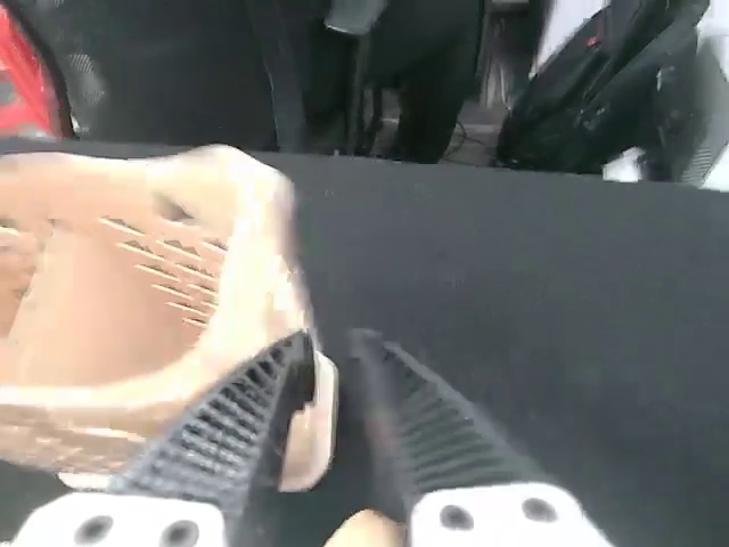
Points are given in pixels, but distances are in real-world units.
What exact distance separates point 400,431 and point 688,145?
0.69m

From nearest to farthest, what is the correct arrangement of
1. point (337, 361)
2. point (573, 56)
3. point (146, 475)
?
1. point (146, 475)
2. point (337, 361)
3. point (573, 56)

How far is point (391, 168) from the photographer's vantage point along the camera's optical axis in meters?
0.37

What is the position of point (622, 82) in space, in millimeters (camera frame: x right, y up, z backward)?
(322, 224, -633)

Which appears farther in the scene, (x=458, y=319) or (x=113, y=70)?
(x=113, y=70)

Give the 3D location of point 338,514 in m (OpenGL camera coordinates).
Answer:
(-0.009, -0.116, -0.242)

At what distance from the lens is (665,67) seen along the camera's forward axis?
62.9 cm

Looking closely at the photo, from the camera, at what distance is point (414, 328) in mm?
294

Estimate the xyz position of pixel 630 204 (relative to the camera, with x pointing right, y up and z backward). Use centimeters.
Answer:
(17.1, 3.9, -32.6)

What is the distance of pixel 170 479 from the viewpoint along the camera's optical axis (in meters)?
0.09

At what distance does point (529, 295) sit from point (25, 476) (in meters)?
0.28

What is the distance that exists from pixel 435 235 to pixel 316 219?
8.1 centimetres

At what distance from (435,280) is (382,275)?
33 mm

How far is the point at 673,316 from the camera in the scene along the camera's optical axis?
11.09 inches

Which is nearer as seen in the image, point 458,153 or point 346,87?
point 346,87

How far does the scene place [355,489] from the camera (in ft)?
0.81

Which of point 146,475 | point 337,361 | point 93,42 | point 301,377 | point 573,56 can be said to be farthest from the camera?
point 573,56

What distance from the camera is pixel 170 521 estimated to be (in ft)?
0.25

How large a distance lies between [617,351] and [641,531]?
8.7 cm

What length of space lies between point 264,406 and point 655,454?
0.22 m

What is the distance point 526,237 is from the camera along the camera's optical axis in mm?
321

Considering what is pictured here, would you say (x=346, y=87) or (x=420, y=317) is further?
(x=346, y=87)

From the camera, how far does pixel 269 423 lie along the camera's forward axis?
0.330 ft
